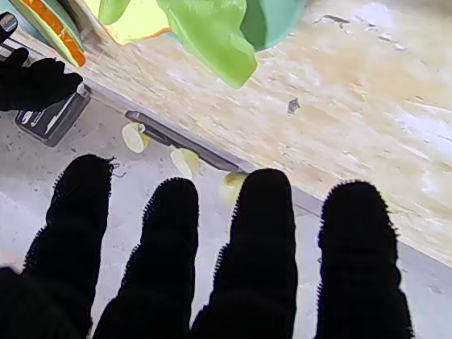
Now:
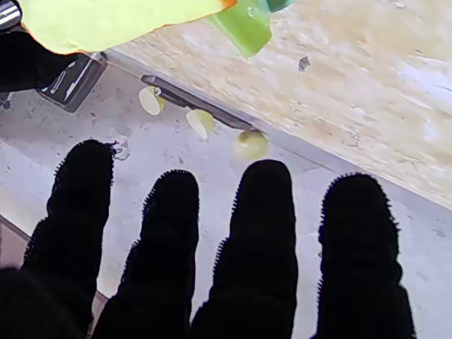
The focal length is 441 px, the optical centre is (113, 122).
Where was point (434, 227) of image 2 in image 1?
[429, 282]
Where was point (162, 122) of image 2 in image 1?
[145, 161]
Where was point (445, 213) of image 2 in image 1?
[440, 268]
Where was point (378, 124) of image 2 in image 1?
[371, 173]
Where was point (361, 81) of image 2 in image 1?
[354, 127]
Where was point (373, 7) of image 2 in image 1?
[370, 49]
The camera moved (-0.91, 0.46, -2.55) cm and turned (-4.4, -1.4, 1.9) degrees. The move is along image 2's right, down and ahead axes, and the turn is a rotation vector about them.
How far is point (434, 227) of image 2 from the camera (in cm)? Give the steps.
Match in image 1: (429, 282)
Lens distortion: small
Corrected for the turn = (429, 282) rotated by (4.4, 1.4, -1.9) degrees = (442, 237)
Disparity in y = 237 − 227 = 10 px
Pixels from centre = 237 − 122 = 115 px
Depth = (focal length × move down − pixels from centre × move ahead) ÷ disparity = (441 × 0.46 − 115 × (-2.55)) ÷ 10 = (202.86 − (-293.25)) ÷ 10 = 496.11 ÷ 10 = 49.6 cm
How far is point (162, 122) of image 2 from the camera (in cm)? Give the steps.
Match in image 1: (145, 161)
Lens distortion: small
Corrected for the turn = (145, 161) rotated by (4.4, 1.4, -1.9) degrees = (156, 126)
Disparity in x = 156 − 162 = -6 px, too small to triangulate
Estimated depth ≈ 66.4 cm
